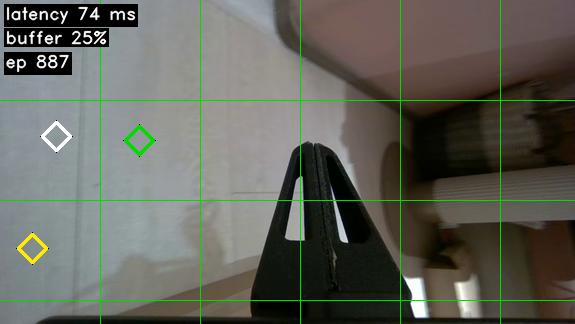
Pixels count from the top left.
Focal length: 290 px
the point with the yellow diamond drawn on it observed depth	25.2 centimeters.
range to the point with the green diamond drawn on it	33.6 centimeters.
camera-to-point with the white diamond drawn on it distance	27.7 centimeters.
